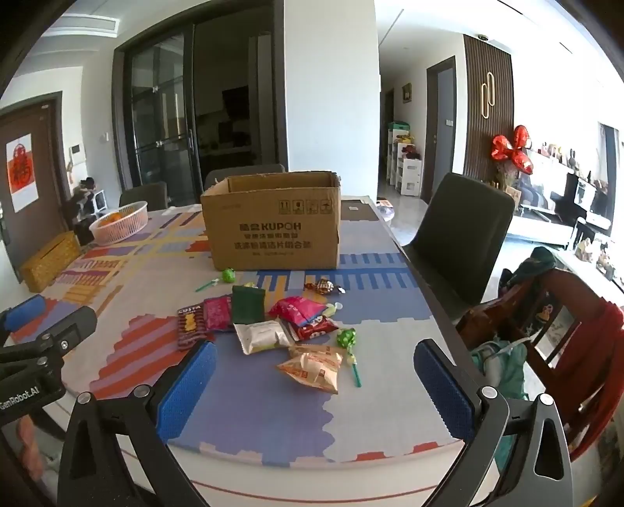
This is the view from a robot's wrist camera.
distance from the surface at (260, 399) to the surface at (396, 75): 5.19 metres.
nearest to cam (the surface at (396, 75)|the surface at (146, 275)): The surface at (146, 275).
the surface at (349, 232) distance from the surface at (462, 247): 0.41 metres.
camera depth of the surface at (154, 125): 1.39 metres.
